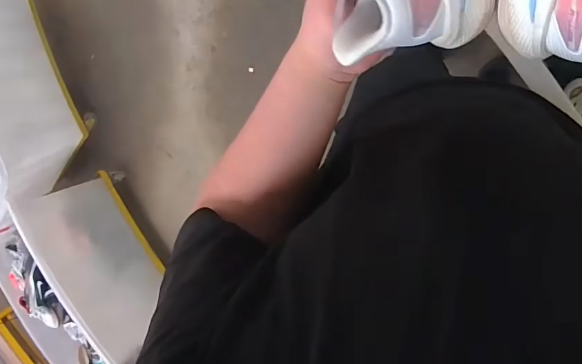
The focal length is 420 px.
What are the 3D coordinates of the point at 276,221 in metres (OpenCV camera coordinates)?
(-0.013, 0.033, 0.357)

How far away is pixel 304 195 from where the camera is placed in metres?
0.350

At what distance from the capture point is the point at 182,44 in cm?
183.7

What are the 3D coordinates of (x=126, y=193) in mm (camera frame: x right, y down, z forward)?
(-975, 89, 2348)

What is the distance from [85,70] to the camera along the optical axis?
2254 millimetres

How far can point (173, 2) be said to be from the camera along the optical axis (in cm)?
181.1

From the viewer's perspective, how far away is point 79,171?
8.105 feet

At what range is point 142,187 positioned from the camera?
7.435ft

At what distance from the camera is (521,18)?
0.752 ft

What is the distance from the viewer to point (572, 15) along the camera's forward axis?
19.9cm

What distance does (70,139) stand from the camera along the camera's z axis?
217.9 cm
